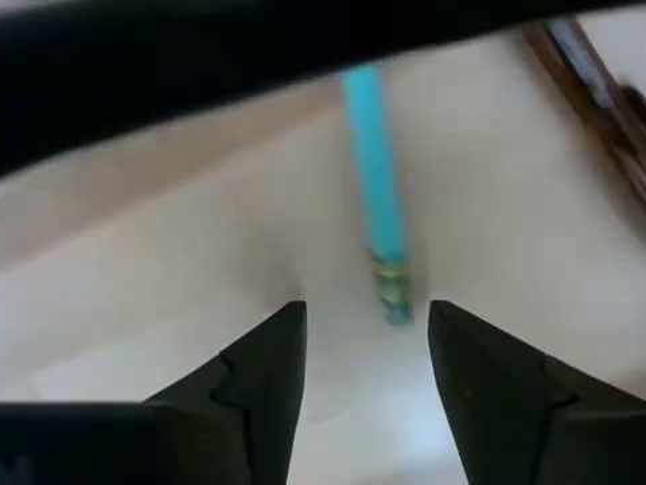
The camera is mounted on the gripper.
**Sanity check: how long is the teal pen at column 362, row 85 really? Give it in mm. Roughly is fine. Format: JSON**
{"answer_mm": 65}

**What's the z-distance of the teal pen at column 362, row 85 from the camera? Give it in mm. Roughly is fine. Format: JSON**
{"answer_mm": 94}

